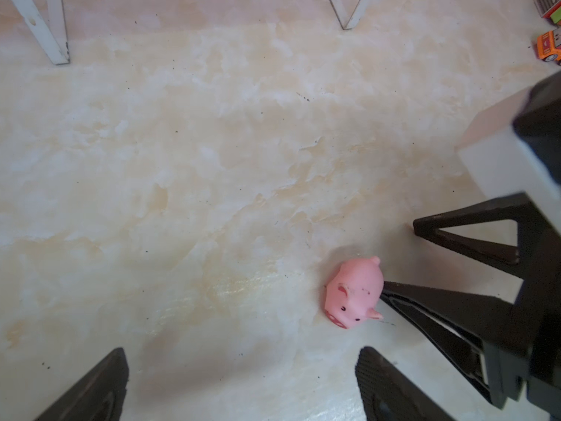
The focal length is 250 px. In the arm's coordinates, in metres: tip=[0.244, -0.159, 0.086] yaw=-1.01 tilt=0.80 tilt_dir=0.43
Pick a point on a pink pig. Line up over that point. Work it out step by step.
Pink pig: pixel (356, 287)
Where the gripper would land: (226, 335)
Offset right in the image ≈ 0.084 m
Offset up in the image ≈ 0.029 m
Image right, in the arm's axes = (cos(yaw), sin(yaw)) = (cos(-1.01), sin(-1.01)) = (0.532, -0.847)
Image up, in the arm's axes = (-sin(yaw), cos(yaw)) = (0.847, 0.532)
Move = offset right × image right + offset up × image up = 0.084 × (0.532, -0.847) + 0.029 × (0.847, 0.532) = (0.069, -0.056) m
New position = tip + move = (0.244, -0.159) + (0.069, -0.056) = (0.313, -0.215) m
Length of the move = √(0.069² + (-0.056)²) = 0.089 m
Lined up before moving (within 0.02 m)? 0.089 ≥ 0.02, so no
